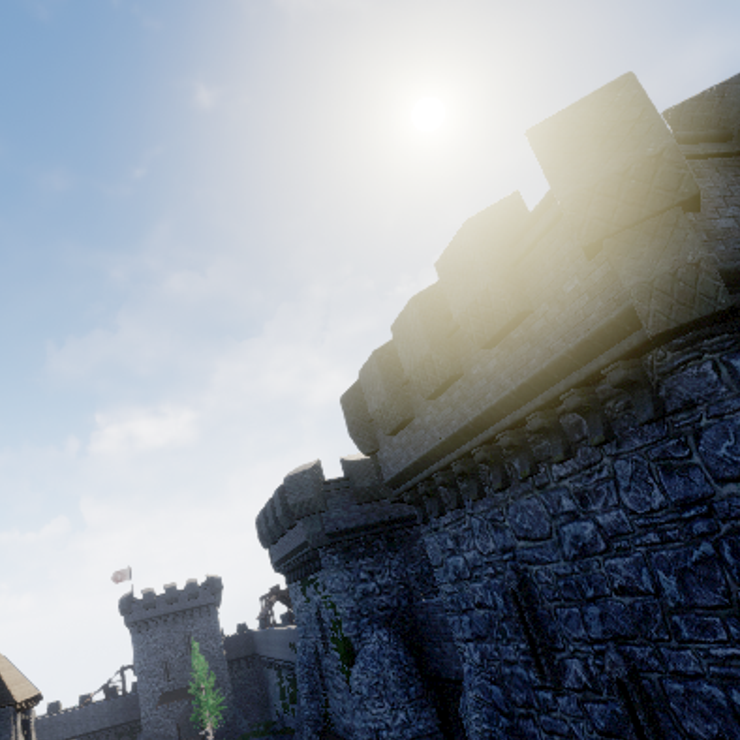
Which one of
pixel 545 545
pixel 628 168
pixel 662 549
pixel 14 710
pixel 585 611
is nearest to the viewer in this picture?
pixel 628 168

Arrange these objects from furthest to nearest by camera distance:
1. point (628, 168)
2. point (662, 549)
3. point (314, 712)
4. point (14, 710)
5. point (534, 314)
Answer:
point (14, 710)
point (314, 712)
point (534, 314)
point (662, 549)
point (628, 168)

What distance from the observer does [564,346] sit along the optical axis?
9.29 meters

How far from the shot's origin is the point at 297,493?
25.3m

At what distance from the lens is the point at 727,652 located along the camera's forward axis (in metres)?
8.25

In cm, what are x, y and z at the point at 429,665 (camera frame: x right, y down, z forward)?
(205, 1136, 2397)

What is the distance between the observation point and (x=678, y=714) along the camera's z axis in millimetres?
9124

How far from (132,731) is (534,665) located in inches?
2747

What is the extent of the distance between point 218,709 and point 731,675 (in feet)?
204

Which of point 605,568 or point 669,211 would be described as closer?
point 669,211

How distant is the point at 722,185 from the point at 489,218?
3.13 meters

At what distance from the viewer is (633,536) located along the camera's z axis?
935 cm

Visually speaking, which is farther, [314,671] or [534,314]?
[314,671]

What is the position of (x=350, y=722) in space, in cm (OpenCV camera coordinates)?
(-102, 1445, 2515)

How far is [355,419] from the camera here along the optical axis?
16.9 meters

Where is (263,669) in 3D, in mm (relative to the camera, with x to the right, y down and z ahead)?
(-12715, 34656, 69122)

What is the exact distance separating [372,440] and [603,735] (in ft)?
26.6

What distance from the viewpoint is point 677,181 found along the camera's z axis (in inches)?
303

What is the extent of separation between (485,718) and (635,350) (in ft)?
31.0

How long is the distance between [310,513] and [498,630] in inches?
511

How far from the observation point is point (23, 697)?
35.6 m

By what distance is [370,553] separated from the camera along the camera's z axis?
2559 centimetres
